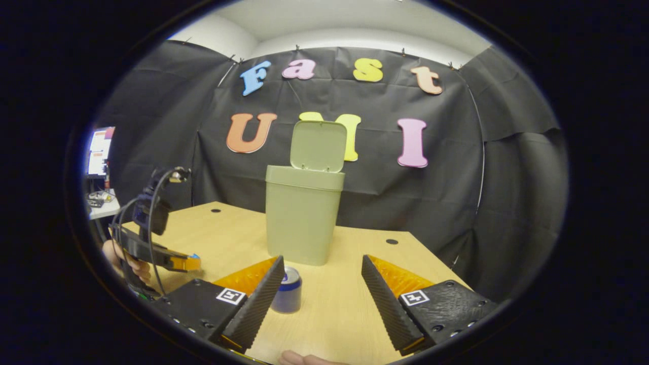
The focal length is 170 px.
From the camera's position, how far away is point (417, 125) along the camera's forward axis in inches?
27.83

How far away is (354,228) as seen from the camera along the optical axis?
2.547ft

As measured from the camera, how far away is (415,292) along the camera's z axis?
0.215ft

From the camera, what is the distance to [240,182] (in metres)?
0.846

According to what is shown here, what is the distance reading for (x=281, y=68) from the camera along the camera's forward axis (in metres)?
0.800

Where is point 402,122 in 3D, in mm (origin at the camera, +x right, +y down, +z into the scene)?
(403, -394, 731)

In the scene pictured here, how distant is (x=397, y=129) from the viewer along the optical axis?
751 millimetres

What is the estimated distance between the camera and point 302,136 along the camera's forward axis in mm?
540

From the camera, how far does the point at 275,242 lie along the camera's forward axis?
40.7 cm

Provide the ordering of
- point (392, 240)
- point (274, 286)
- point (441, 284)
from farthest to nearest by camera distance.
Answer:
point (392, 240) → point (274, 286) → point (441, 284)

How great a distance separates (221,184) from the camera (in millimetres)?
851

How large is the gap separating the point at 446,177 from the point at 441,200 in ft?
0.465

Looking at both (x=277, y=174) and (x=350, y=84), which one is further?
(x=350, y=84)

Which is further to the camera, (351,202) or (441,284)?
(351,202)

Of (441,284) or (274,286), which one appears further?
(274,286)

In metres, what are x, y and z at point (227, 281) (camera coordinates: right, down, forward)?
(-0.072, 0.076, 0.081)

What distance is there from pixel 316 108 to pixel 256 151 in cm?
44.3

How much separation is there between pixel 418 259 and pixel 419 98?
3.080 ft

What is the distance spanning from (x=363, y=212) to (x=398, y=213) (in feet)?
0.624

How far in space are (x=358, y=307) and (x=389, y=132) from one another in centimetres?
85.2

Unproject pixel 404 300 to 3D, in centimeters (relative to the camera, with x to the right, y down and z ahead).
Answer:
(4.3, 7.1, 6.1)

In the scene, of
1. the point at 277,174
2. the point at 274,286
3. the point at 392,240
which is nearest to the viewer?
the point at 274,286

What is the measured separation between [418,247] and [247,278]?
661 mm
